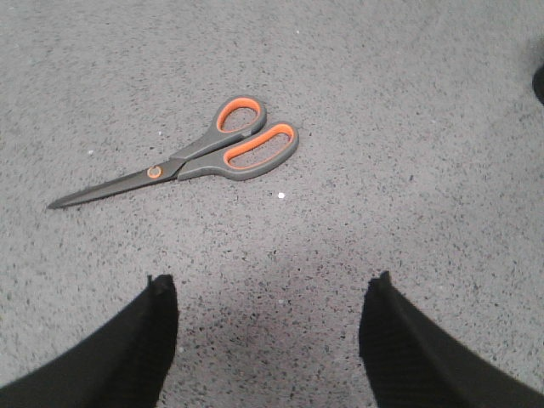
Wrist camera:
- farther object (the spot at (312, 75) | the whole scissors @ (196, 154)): spot at (312, 75)
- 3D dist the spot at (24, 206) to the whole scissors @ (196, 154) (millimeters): 133
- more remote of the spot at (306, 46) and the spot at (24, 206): spot at (306, 46)
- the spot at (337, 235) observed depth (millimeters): 316
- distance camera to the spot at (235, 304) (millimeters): 288
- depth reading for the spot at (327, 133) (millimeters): 363
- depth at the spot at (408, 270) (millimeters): 305
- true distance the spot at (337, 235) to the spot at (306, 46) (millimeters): 200
